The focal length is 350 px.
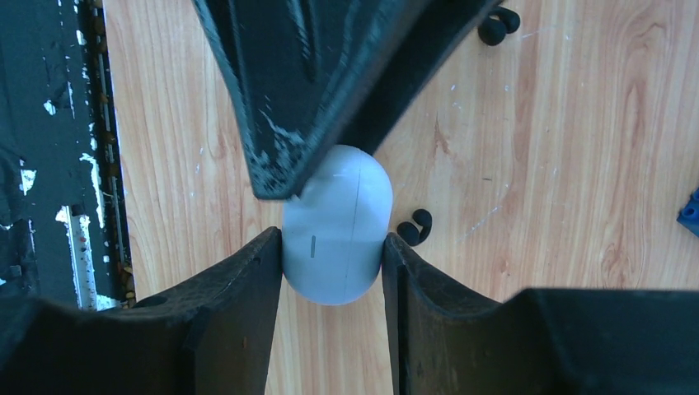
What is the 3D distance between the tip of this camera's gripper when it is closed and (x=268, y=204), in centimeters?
9.2

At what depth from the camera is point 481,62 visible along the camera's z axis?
23.8cm

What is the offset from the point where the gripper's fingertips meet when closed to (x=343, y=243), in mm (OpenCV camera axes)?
(5, -1, -23)

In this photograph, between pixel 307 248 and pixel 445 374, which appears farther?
pixel 307 248

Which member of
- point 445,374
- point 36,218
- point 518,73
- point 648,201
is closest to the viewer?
point 445,374

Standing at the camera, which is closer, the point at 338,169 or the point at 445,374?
the point at 445,374

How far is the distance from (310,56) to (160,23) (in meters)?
0.167

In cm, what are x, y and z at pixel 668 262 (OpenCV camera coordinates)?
(27.7, 5.8, 30.1)

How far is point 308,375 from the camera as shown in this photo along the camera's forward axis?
0.257m

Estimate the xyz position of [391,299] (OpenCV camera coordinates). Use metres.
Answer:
(0.015, 0.035, 0.118)

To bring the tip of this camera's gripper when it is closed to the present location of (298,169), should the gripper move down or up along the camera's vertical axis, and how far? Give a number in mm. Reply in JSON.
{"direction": "up", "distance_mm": 25}

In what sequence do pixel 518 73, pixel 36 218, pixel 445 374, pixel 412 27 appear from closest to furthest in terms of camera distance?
pixel 445 374, pixel 412 27, pixel 36 218, pixel 518 73

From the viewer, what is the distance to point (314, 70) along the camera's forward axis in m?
0.081

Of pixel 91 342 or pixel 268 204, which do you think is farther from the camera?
pixel 268 204

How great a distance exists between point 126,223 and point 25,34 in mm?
114

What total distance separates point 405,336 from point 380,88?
0.267ft

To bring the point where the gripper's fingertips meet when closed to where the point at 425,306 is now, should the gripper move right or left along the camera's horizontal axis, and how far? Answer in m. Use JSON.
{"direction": "right", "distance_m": 0.022}

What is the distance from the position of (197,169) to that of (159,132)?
30mm

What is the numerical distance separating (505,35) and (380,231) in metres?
0.177

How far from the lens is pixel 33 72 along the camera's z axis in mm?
192

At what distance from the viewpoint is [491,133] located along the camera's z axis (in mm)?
249

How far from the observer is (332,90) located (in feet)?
0.266

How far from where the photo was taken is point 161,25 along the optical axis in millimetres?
200

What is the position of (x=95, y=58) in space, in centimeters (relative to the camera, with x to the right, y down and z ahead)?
(-14.2, -7.7, 19.8)

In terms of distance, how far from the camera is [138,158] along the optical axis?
0.210m

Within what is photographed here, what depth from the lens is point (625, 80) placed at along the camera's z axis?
26.1cm

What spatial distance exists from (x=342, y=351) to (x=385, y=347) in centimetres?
3.3
